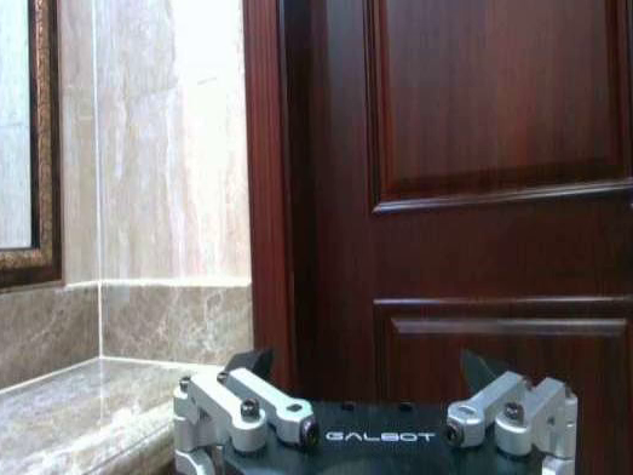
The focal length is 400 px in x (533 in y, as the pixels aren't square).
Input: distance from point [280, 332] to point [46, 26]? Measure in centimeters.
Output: 61.5 cm
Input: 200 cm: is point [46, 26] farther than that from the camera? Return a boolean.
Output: false
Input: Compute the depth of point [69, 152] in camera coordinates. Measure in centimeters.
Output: 84.5 cm
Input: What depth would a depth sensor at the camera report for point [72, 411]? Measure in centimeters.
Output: 60.2 cm
